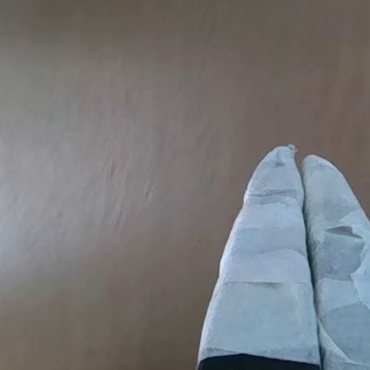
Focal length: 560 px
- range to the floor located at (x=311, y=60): 16.0 inches.
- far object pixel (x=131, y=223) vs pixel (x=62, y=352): Pixel (x=62, y=352).
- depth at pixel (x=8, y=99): 24.5 inches.
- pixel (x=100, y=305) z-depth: 23.1 inches.
